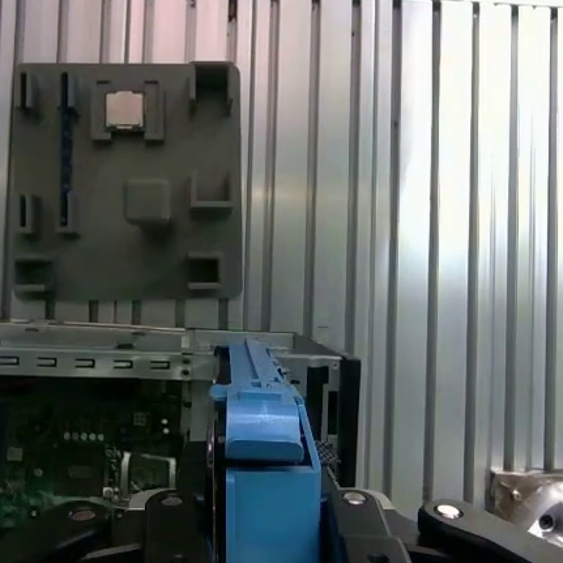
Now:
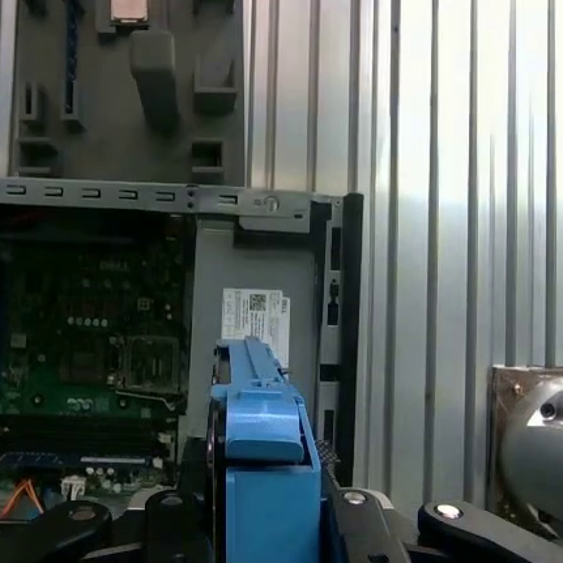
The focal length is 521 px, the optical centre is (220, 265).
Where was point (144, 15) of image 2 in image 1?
[140, 120]
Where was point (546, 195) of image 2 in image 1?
[547, 290]
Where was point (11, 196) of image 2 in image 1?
[4, 367]
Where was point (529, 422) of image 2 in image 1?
[529, 530]
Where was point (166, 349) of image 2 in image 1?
[163, 465]
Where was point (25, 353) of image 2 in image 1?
[21, 466]
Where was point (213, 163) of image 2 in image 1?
[210, 278]
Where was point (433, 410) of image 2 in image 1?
hidden
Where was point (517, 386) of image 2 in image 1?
[516, 491]
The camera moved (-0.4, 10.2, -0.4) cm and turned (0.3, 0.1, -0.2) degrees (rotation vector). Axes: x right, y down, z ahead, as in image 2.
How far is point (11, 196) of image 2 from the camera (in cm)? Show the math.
Match in image 1: (4, 367)
Lens distortion: small
With the camera's turn undone = (4, 367) rotated by (-0.3, -0.1, 0.2) degrees = (2, 369)
Shift in y = 369 - 196 = 173 px
Pixels from centre = 369 - 265 = 104 px
Depth = (focal length · move down - pixels from centre · move ahead) / shift = (521 · 10.2 - 104 · (-0.4)) / 173 = (5314.2 - (-41.6)) / 173 = 5355.8 / 173 = 31.0 cm
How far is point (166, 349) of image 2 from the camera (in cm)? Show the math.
Match in image 1: (163, 465)
Lens distortion: small
With the camera's turn undone = (163, 465) rotated by (-0.3, -0.1, 0.2) degrees = (161, 468)
Shift in y = 468 - 349 = 119 px
Pixels from centre = 468 - 265 = 203 px
Depth = (focal length · move down - pixels from centre · move ahead) / shift = (521 · 10.2 - 203 · (-0.4)) / 119 = (5314.2 - (-81.2)) / 119 = 5395.4 / 119 = 45.3 cm
